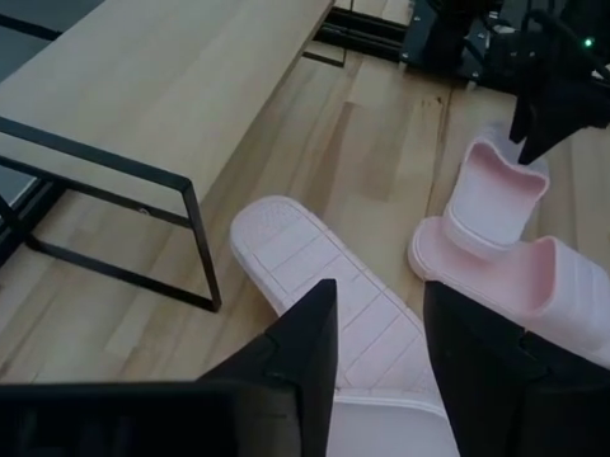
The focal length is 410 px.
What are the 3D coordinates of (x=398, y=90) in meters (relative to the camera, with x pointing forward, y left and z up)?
(0.595, -0.137, 0.203)

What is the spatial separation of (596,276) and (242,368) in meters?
0.436

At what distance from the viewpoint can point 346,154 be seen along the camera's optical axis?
52.0 cm

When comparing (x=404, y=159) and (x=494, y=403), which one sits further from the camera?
(x=404, y=159)

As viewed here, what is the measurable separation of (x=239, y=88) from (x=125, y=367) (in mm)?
261

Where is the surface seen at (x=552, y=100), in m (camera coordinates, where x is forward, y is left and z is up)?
(0.362, -0.230, 0.119)

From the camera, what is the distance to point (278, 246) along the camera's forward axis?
0.360 meters

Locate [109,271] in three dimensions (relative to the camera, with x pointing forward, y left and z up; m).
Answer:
(0.418, 0.189, -0.042)

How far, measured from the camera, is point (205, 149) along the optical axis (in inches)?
12.47

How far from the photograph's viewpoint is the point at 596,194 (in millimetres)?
503

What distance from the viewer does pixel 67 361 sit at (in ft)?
1.219

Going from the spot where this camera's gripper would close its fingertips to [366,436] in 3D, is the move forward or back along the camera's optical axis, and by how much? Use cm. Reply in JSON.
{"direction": "forward", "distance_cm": 17.3}

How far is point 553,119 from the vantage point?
394mm

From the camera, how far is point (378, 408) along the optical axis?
0.937 ft

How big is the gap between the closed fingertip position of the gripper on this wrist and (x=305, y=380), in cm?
5.0

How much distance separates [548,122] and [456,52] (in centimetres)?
24.4

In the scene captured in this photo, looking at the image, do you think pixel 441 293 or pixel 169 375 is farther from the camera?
pixel 169 375

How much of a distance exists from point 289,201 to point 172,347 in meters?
0.169

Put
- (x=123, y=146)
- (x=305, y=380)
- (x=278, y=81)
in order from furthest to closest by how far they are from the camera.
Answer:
(x=278, y=81)
(x=123, y=146)
(x=305, y=380)

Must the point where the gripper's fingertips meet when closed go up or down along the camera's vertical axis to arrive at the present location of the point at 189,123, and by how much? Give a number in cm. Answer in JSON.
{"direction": "up", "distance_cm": 10.2}

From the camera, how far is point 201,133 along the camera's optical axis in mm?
325

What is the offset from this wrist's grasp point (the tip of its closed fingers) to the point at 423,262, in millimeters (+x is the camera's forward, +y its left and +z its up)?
(302, -100, -14)

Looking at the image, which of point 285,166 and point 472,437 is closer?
point 472,437

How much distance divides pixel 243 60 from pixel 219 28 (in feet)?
0.175

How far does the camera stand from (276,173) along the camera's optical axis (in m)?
0.499

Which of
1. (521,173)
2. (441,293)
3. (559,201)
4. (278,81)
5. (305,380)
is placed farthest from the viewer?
(559,201)

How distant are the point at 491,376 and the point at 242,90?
33.3cm
